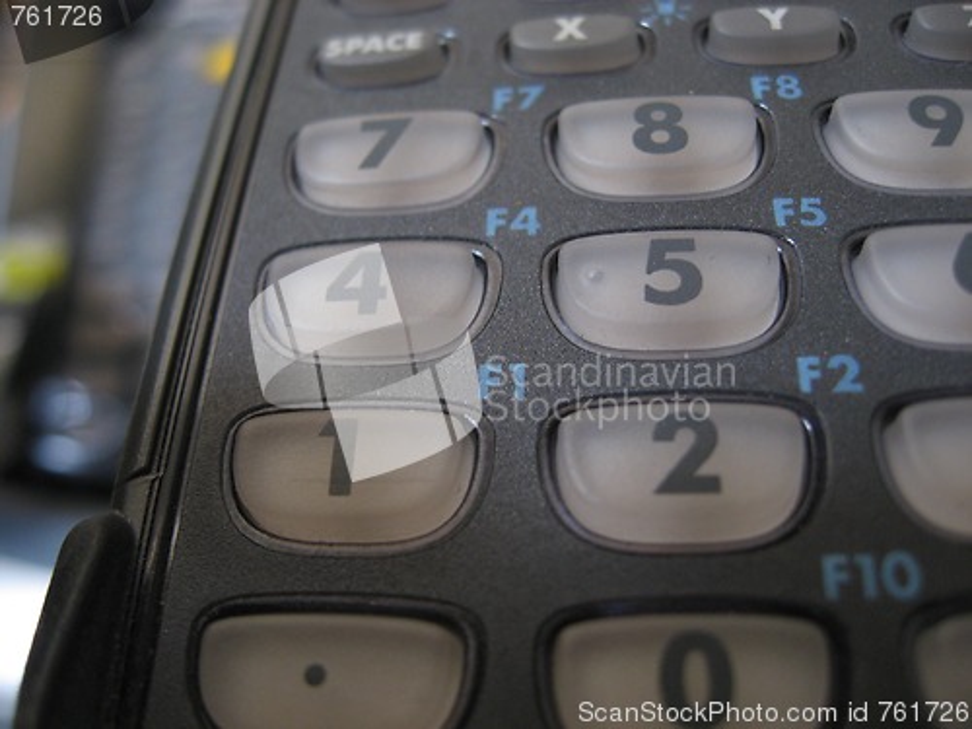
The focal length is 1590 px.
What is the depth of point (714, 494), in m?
0.069
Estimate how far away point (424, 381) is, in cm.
7.3
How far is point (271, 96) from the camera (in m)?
0.086
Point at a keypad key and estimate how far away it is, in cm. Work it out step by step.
Pixel: (681, 473)
Edges: (555, 473), (805, 473)
Apparent size = 805 - 555 = 250 px
True size: about 1.1 cm
Distance from the camera = focal length * true size / apparent size = 1590 * 1.1 / 250 = 7.0 cm
